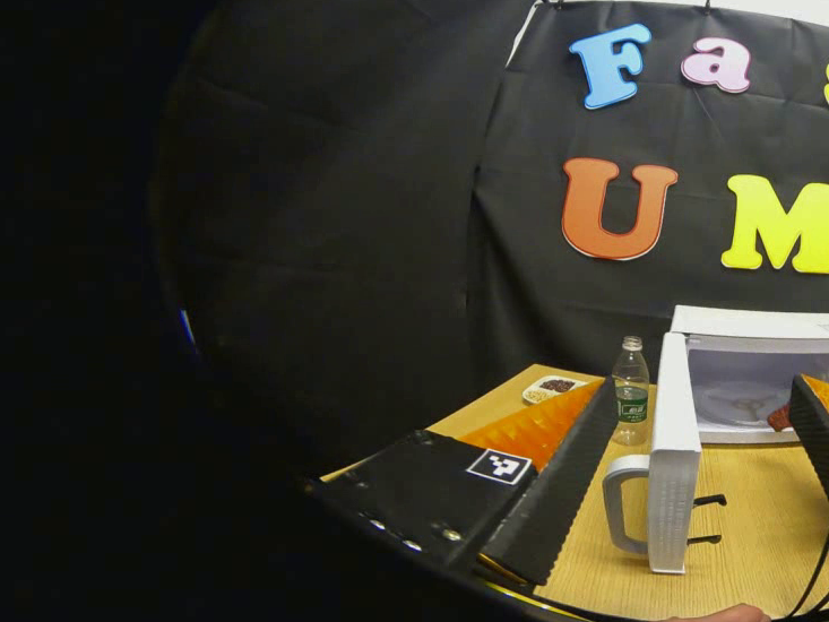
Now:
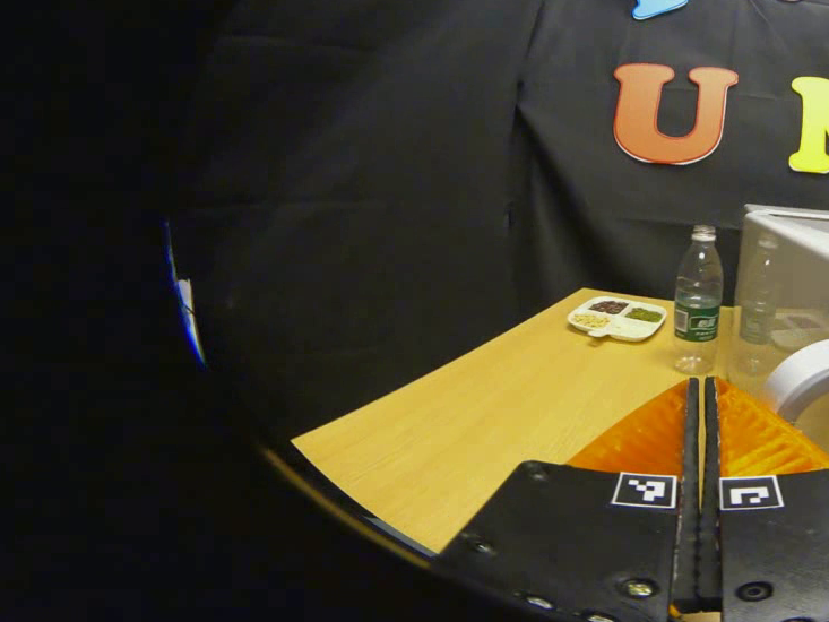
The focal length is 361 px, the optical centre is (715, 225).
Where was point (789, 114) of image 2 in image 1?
[724, 213]
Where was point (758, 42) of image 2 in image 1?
[699, 137]
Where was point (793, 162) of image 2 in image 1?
[725, 259]
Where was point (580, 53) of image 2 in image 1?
[534, 141]
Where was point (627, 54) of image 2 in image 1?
[576, 146]
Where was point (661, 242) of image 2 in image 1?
[602, 329]
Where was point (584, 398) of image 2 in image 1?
hidden
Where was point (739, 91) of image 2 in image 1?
[678, 190]
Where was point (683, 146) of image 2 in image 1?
[624, 243]
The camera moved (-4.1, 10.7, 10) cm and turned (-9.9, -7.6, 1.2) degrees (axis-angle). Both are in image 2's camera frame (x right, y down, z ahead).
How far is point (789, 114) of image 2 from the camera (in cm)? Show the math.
Same point in image 1: (724, 213)
Lens distortion: too large to triangulate
Depth ≈ 88.9 cm
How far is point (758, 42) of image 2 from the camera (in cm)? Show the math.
Same point in image 1: (699, 137)
Lens distortion: too large to triangulate
Depth ≈ 89.0 cm
